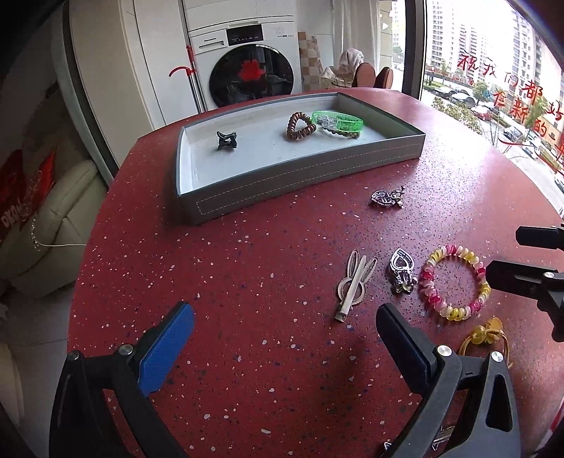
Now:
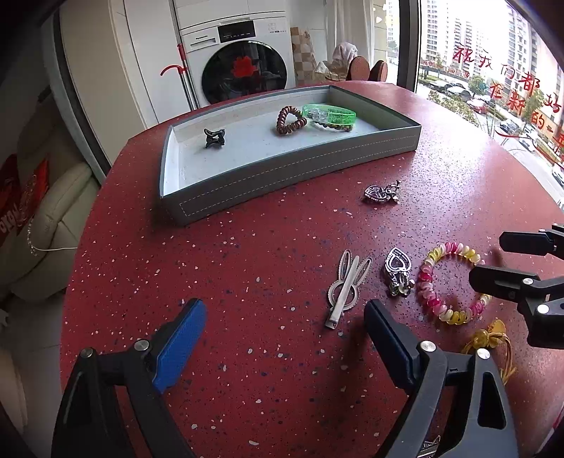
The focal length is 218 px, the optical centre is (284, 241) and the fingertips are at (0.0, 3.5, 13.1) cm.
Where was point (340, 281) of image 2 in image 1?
[348, 278]
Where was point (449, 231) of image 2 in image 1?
[450, 235]
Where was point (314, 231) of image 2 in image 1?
[324, 232]
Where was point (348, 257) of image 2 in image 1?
[356, 256]
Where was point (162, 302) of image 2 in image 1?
[177, 296]
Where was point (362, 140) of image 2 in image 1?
[369, 147]
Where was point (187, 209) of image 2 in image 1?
[202, 208]
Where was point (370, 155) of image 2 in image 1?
[376, 162]
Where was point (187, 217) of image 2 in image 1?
[202, 216]
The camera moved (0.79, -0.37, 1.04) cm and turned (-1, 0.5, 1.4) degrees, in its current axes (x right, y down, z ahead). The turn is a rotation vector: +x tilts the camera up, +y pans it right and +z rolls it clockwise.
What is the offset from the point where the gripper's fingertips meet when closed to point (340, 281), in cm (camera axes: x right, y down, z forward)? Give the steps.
Same point in image 1: (348, 278)
Lens distortion: small
Without the rotation = (348, 278) rotated by (1, -0.5, -1.4) degrees = (347, 272)
Parallax in y = 272 − 281 = -9 px, too small to triangulate
Depth ≈ 13.6 cm
Right of the camera = (x − centre x) × depth ÷ focal length = (340 − 284) × 13.6 ÷ 218 = 3.5 cm
Down from the camera = (y − centre y) × depth ÷ focal length = (281 − 241) × 13.6 ÷ 218 = 2.5 cm
From the fingertips = (right, down, depth) − fingertips = (3.5, 2.5, 13.6) − (0.0, 3.5, 13.1) = (3.5, -1.0, 0.5) cm
Between the fingers? maybe
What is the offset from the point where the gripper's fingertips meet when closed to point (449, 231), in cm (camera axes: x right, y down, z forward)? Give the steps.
Same point in image 1: (450, 235)
Lens distortion: too large to triangulate
Depth ≈ 14.9 cm
Right of the camera ≈ 14.3 cm
Down from the camera ≈ -0.8 cm
From the fingertips = (right, down, depth) − fingertips = (14.3, -0.8, 14.9) − (0.0, 3.5, 13.1) = (14.3, -4.3, 1.8) cm
Between the fingers? no
